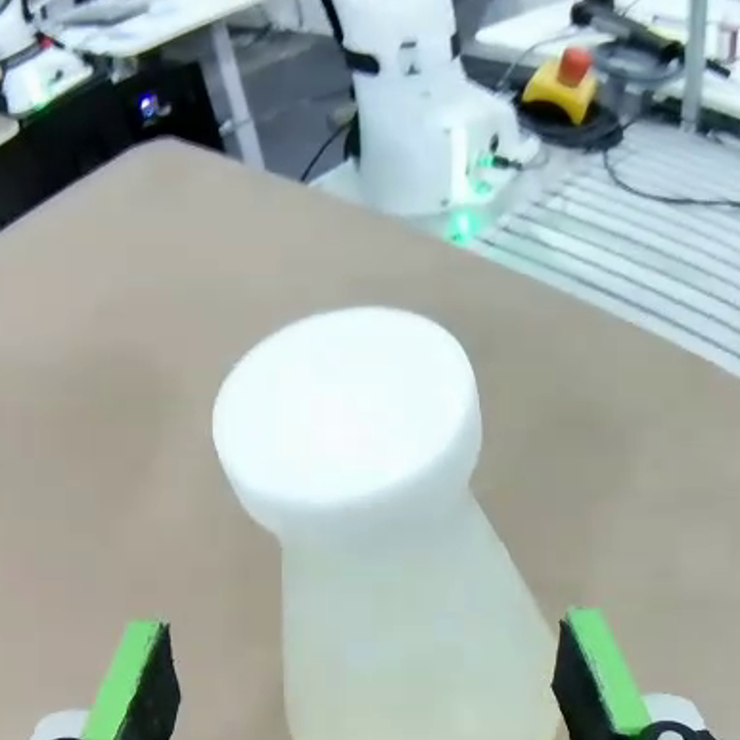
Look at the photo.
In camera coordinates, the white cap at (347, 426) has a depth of 0.123 metres.
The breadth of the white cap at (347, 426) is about 0.049 metres.
